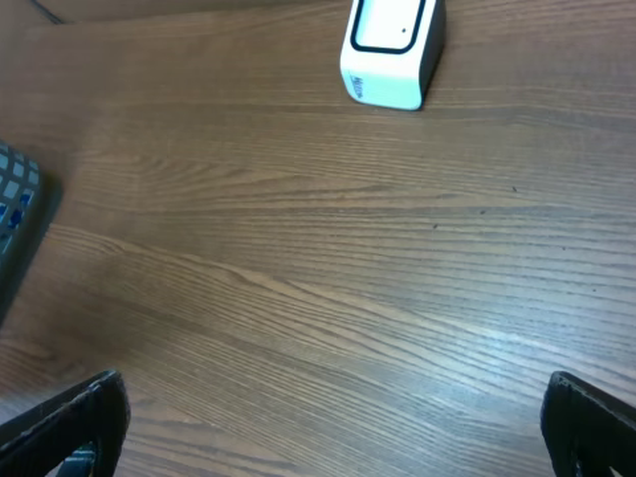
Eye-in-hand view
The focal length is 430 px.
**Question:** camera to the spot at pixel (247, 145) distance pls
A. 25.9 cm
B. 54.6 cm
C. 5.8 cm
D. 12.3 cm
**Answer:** B. 54.6 cm

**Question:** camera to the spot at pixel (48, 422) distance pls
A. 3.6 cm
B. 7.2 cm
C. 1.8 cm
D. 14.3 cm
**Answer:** B. 7.2 cm

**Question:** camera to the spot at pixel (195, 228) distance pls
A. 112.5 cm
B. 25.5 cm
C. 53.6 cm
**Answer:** C. 53.6 cm

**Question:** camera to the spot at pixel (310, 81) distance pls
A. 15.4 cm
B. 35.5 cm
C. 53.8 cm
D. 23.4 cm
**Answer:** C. 53.8 cm

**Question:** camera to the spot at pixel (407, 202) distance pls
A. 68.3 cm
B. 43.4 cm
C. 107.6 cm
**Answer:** B. 43.4 cm

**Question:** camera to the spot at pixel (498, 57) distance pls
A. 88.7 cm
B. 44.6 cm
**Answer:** B. 44.6 cm

